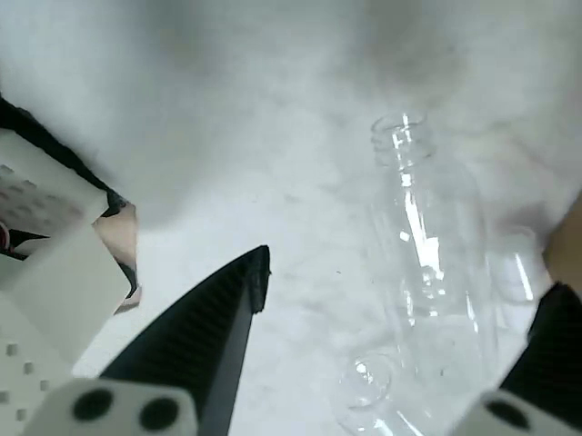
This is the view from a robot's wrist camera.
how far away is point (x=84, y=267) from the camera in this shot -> Depth: 18.3 centimeters.
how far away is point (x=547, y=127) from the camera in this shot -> Depth: 15.1 centimeters.
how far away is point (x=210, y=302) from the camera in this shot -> Depth: 10.8 centimeters.
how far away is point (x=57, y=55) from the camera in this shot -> Depth: 17.2 centimeters.
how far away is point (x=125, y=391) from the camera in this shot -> Depth: 7.5 centimeters.
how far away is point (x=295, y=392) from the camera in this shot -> Depth: 24.1 centimeters.
